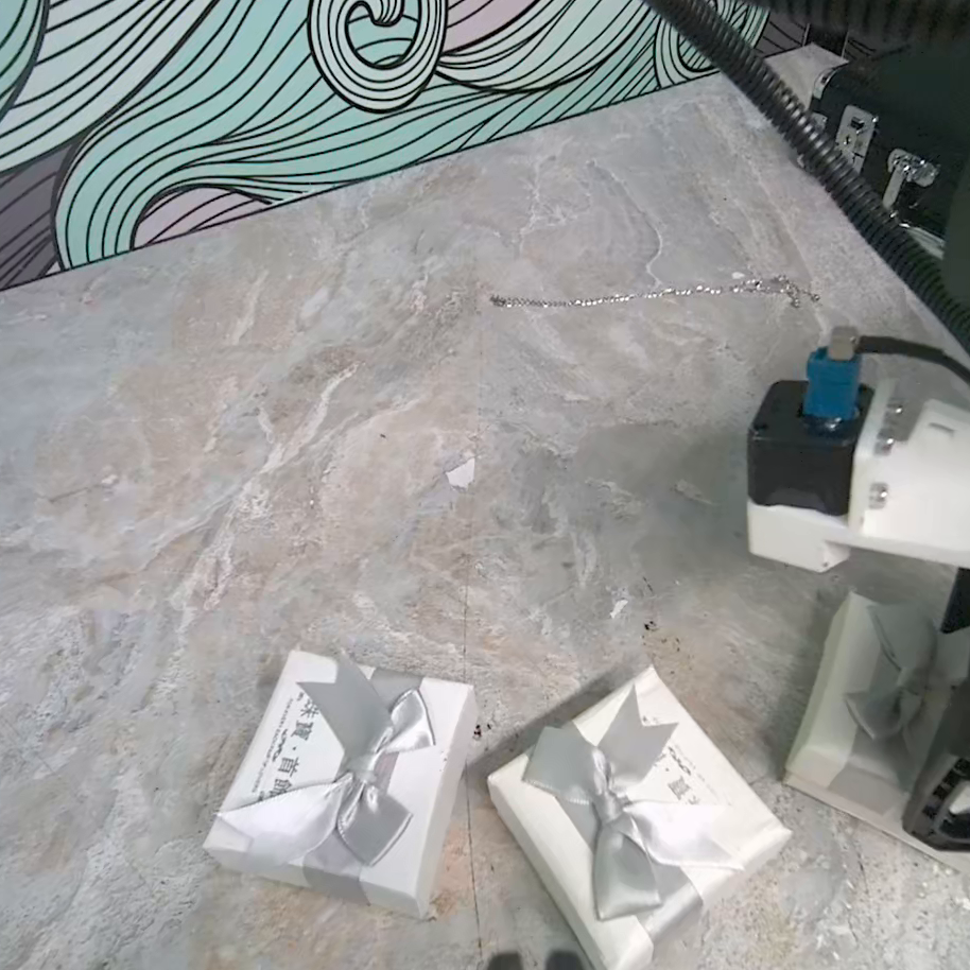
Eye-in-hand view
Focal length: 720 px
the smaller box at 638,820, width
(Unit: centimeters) Around 7.3cm
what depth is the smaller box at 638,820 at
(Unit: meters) Around 0.234m
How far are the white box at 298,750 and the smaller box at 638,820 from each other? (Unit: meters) Around 0.120m
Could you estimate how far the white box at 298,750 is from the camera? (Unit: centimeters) Around 25.4cm
